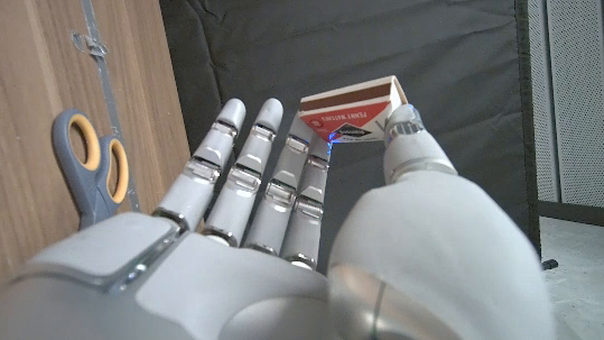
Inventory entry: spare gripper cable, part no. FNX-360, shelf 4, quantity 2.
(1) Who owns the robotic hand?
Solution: The photo can't tell me who owns it.
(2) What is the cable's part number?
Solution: FNX-360
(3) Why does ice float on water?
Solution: Ice is less dense than liquid water.
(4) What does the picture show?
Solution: A robotic hand with pale grey fingers holds a small red and white box in front of a dark backdrop, with a wooden surface at the left.
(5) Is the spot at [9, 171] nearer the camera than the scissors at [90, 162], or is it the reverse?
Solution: The spot at [9, 171].
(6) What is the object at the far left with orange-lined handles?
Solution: A pair of scissors.
